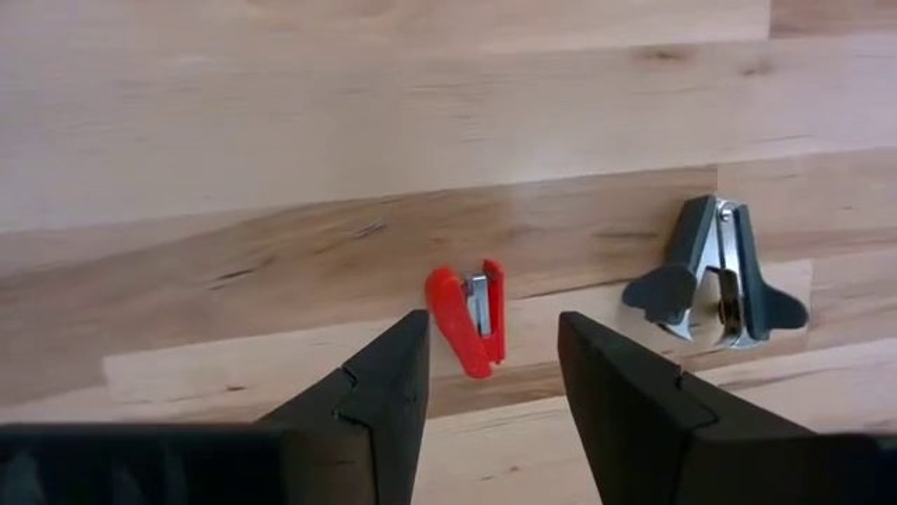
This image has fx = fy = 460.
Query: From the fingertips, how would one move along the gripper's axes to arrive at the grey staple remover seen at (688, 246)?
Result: Right by 7.6 centimetres, up by 0.3 centimetres and forward by 5.9 centimetres.
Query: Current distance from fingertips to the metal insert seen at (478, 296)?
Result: Approximately 5.1 centimetres.
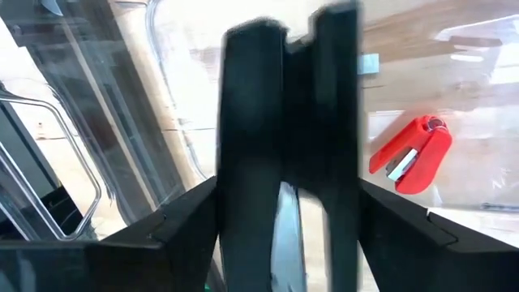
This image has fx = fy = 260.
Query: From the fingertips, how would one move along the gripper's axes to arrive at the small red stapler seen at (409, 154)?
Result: Right by 6.4 centimetres, up by 0.8 centimetres and forward by 2.5 centimetres.
